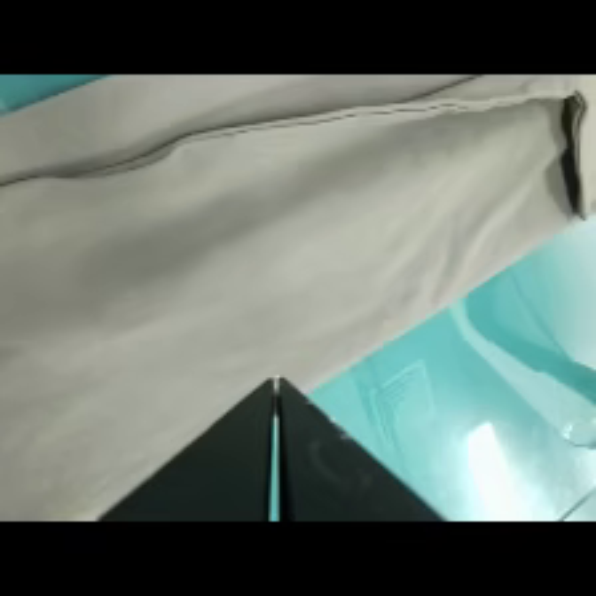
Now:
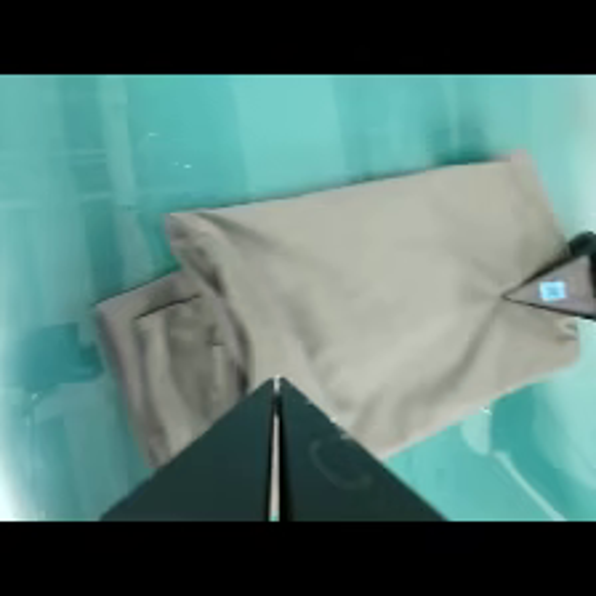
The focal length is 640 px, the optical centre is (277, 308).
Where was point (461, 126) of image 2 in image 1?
out of view
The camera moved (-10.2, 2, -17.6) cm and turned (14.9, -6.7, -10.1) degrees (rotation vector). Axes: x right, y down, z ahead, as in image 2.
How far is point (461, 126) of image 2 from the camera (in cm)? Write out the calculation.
In image 1: out of view, so can't triangulate
Estimated depth ≈ 51.3 cm
